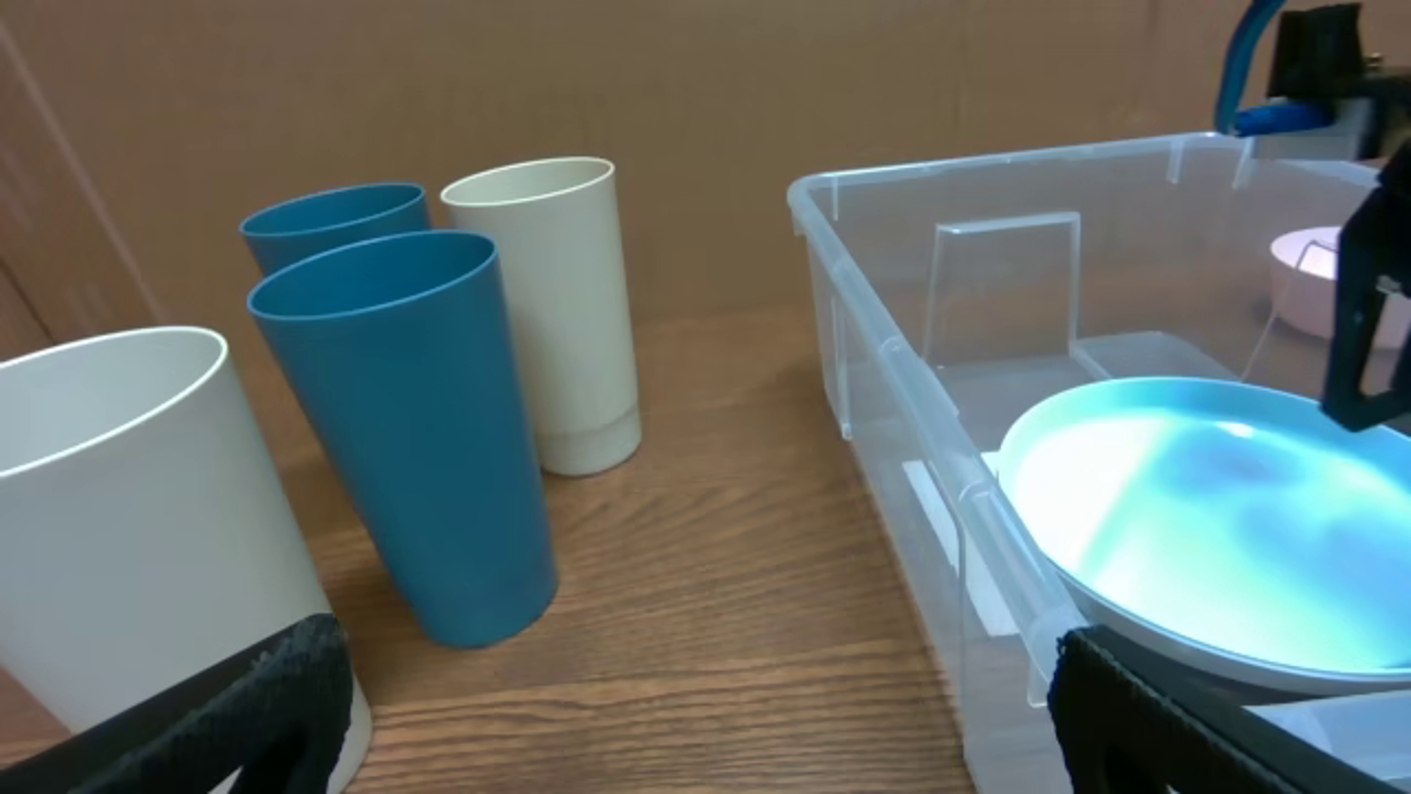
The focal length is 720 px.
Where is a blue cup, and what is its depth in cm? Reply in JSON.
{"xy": [380, 316], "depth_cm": 23.1}
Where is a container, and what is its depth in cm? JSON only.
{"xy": [1030, 274], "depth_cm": 44.6}
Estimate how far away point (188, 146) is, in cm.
53.4
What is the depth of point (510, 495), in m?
0.29
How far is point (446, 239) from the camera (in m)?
0.30
